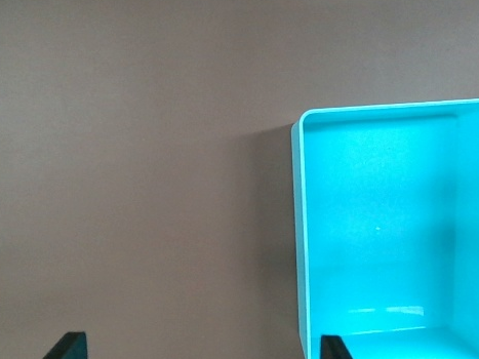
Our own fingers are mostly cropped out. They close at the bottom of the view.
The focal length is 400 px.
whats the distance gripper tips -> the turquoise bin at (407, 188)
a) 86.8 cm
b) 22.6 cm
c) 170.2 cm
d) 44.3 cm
d
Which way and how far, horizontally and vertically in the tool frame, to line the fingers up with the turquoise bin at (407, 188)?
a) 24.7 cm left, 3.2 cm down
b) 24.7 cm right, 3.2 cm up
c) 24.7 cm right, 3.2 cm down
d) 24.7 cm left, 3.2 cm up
b
